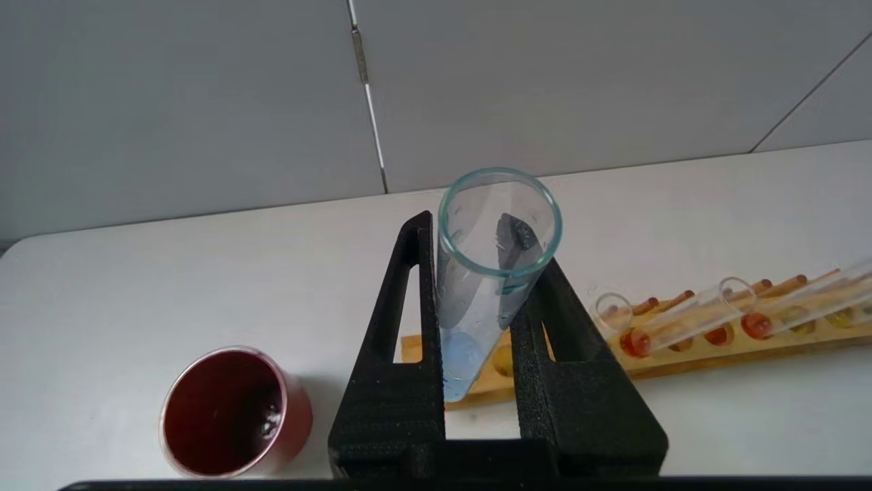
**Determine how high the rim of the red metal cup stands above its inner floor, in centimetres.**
9 cm.

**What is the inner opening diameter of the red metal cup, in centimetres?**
8 cm.

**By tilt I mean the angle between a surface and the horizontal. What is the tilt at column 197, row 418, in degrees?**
86°.

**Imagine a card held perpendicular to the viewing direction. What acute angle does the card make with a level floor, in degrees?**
27°.

